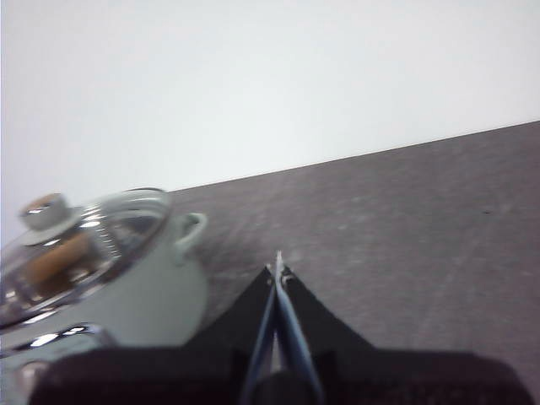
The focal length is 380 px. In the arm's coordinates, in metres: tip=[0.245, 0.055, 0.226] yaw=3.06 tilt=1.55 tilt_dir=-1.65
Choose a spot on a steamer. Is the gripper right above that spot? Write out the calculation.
Steamer: pixel (126, 288)
Spot straight below the gripper: below the picture
Gap right in the picture ≈ -0.163 m
Gap up in the picture ≈ 0.177 m
Picture right, in the arm's axes = (cos(yaw), sin(yaw)) = (cos(3.06), sin(3.06)) = (-0.997, 0.082)
Picture up, in the arm's axes = (-sin(yaw), cos(yaw)) = (-0.082, -0.997)
Move = gap right × picture right + gap up × picture up = -0.163 × (-0.997, 0.082) + 0.177 × (-0.082, -0.997) = (0.148, -0.190) m
Target = tip + move = (0.245, 0.055) + (0.148, -0.190) = (0.393, -0.135) m
Length of the move = √(0.148² + (-0.190)²) = 0.241 m
Lined up (within 0.02 m)? 0.241 ≥ 0.02, so no
